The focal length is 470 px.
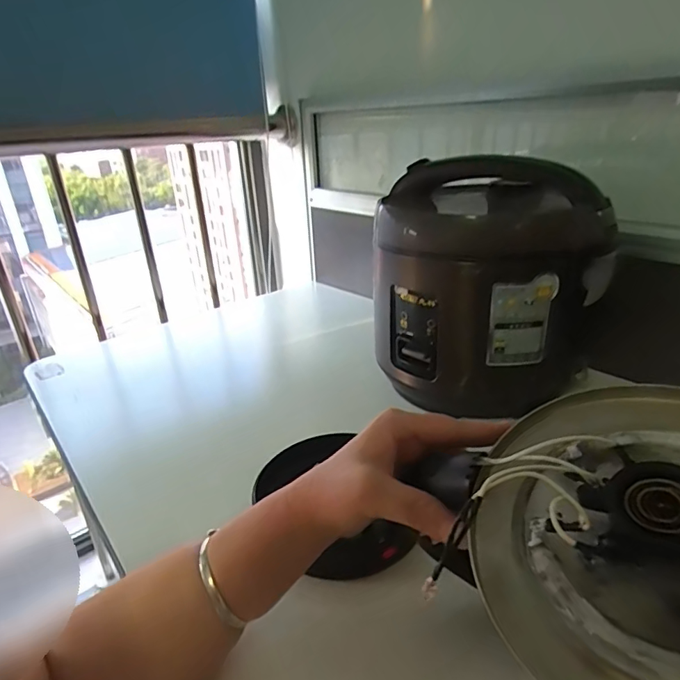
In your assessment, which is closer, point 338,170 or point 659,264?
point 659,264

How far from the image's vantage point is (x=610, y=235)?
18.39 inches

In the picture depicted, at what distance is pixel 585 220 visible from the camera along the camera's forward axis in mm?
453

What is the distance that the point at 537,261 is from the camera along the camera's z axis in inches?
18.27

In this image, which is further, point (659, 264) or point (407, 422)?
point (659, 264)

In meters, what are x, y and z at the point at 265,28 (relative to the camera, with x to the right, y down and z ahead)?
(-0.159, -0.662, 0.999)

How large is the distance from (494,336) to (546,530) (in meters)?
0.29

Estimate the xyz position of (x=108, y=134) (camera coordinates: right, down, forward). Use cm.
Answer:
(-40.3, -35.7, 81.8)

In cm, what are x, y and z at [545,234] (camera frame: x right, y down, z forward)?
(19.8, -10.2, 45.3)

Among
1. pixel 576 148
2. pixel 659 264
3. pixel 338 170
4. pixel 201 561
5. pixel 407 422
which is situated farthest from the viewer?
pixel 338 170

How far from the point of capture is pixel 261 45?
0.96m

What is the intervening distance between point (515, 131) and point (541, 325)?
1354 mm

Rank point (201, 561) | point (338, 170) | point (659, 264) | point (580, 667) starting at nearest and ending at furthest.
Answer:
point (580, 667) → point (201, 561) → point (659, 264) → point (338, 170)

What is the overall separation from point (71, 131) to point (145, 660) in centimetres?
77.7

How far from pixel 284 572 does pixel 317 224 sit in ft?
2.75

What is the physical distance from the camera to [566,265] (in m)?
0.47

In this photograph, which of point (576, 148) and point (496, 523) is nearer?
point (496, 523)

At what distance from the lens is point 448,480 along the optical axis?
0.24 metres

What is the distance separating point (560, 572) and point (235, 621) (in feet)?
0.65

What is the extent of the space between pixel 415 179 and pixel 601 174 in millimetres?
334

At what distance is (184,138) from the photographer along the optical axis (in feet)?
2.93

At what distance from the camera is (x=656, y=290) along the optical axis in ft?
1.79

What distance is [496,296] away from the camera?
1.513 feet
